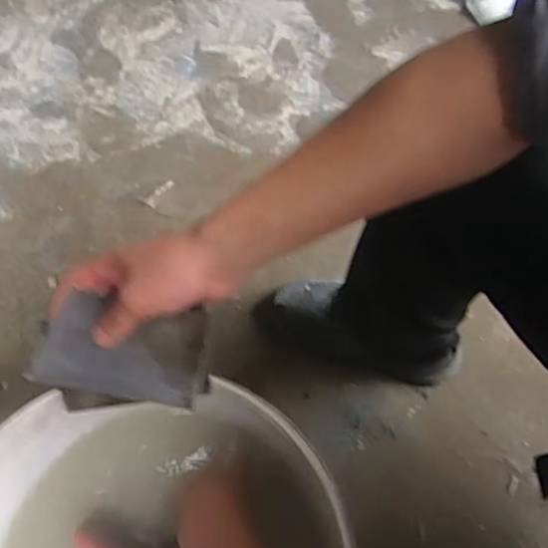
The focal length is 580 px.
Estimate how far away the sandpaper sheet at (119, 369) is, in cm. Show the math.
Endpoints: (34, 352), (206, 377)
Real size ≈ 13.5 cm
Size in pixels = √((206 - 34)² + (377 - 352)²) = 174 px
Depth = focal length × real size / size in pixels = 580 × 13.5 / 174 = 45.0 cm
